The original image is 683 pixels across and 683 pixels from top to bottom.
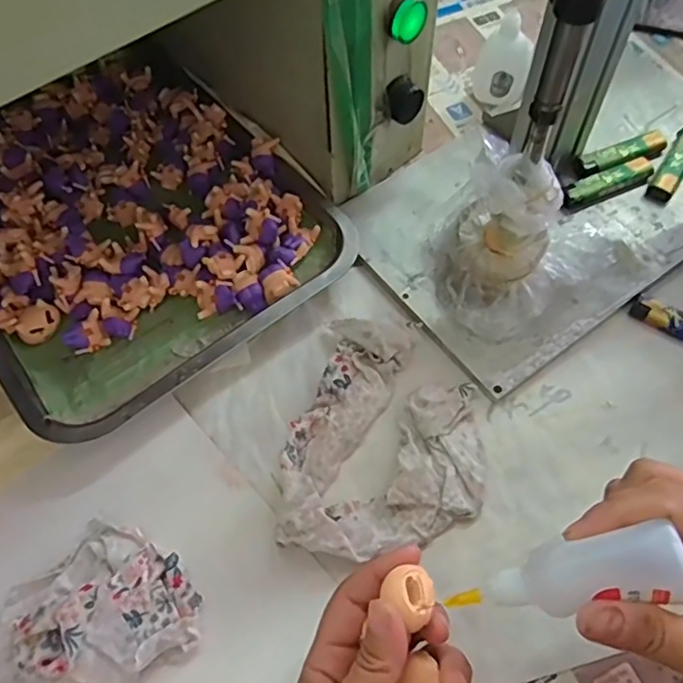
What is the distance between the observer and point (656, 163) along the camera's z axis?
504 mm

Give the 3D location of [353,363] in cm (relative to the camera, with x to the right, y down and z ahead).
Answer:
(0.8, 1.5, 42.1)

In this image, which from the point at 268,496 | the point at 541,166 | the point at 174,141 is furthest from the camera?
the point at 174,141

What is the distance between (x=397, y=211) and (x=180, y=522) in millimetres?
285

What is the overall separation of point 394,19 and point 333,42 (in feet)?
0.18

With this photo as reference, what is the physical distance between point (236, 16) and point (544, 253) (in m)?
0.35

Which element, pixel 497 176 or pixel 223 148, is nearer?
pixel 497 176

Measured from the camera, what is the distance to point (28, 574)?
0.36 meters

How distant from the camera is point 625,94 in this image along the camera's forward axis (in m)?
0.55

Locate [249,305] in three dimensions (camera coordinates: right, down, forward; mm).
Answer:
(-66, -26, 433)

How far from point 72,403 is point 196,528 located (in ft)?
0.40

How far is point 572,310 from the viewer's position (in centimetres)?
44.0

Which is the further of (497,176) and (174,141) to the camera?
(174,141)

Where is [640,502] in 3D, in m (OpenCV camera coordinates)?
(0.125, 0.067, 0.255)

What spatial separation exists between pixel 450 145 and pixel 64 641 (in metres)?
0.47

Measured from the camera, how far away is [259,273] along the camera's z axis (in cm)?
43.5

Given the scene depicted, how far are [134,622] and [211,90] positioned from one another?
16.39 inches

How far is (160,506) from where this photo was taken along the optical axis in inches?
15.05

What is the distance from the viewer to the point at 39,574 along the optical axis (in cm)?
36.1

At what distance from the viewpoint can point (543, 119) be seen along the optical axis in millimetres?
318

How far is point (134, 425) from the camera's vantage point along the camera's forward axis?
16.01 inches

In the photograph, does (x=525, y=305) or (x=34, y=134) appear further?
(x=34, y=134)

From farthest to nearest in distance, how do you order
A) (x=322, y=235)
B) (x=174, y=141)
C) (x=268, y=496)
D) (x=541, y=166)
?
1. (x=174, y=141)
2. (x=322, y=235)
3. (x=268, y=496)
4. (x=541, y=166)
